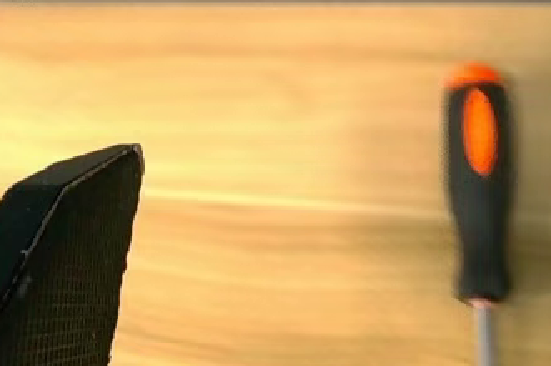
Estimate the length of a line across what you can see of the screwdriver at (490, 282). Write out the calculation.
Physical size ≈ 1.7 cm
Edge pixels: (456, 282), (510, 282)
Size in the image = 510 - 456 = 54 px
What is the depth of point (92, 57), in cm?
30.1
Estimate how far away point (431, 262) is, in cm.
22.9
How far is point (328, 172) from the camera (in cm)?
25.4
